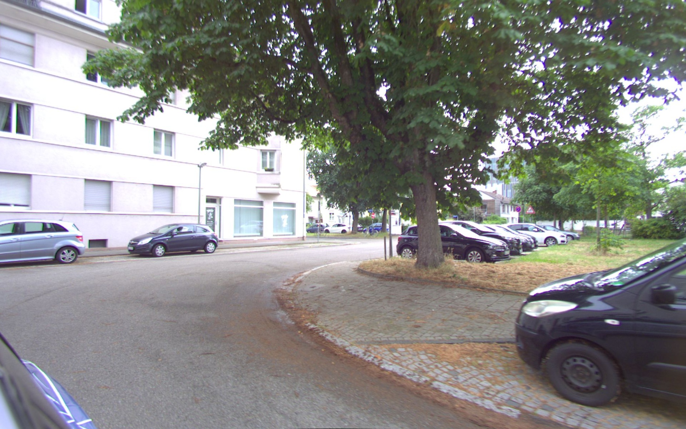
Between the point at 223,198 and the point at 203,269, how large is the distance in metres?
12.0

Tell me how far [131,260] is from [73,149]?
6.22 metres

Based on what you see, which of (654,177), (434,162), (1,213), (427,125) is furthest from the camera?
(654,177)

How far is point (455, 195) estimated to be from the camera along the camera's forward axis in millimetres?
9699

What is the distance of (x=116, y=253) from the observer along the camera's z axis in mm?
16569

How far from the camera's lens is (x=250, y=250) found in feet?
65.9

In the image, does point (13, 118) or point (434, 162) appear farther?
point (13, 118)

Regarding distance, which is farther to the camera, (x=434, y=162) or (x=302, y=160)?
(x=302, y=160)

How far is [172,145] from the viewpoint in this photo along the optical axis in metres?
20.4

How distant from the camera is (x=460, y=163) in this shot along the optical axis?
870cm

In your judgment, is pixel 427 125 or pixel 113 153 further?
pixel 113 153

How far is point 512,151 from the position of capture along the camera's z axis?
11211mm

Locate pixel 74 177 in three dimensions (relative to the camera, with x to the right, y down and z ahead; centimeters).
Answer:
(-1216, -159, 1645)

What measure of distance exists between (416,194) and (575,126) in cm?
494

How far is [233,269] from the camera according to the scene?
1154 centimetres

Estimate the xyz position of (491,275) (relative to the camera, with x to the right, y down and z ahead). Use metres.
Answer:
(3.40, 1.32, 7.86)

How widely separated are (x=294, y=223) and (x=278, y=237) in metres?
2.23

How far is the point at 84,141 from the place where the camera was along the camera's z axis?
55.0 ft

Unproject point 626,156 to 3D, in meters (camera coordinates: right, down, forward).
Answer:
(7.06, -1.35, 8.71)

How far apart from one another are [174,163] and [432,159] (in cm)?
1619

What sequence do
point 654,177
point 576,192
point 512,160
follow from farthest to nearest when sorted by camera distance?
point 576,192
point 654,177
point 512,160

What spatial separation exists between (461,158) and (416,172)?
1254 millimetres

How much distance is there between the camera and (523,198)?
3236 centimetres
